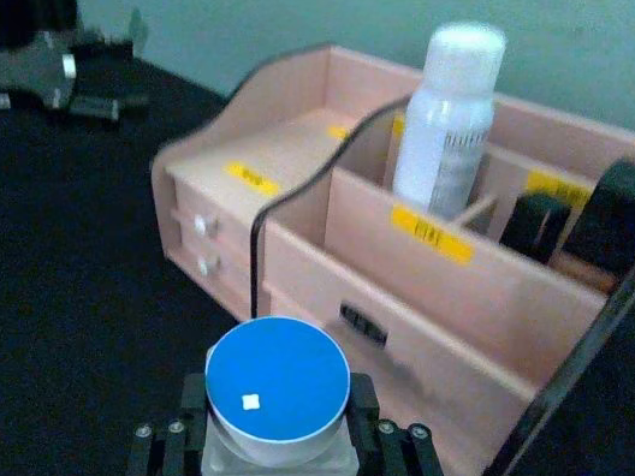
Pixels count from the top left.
real distance the bottle seen at column 449, row 113 to the blue lid seen at column 280, row 360 (mm)	161
true width of the blue lid (mm)	45
the blue lid camera range (mm)	152
